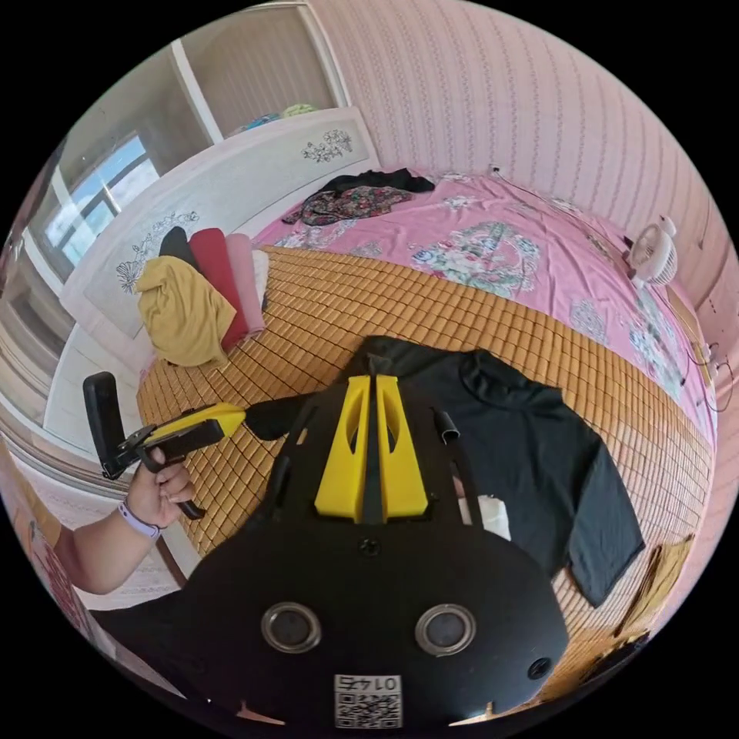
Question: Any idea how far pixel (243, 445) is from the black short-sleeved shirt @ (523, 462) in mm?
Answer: 506

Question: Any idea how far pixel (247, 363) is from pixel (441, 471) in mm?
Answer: 530

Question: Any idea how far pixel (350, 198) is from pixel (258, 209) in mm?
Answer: 475

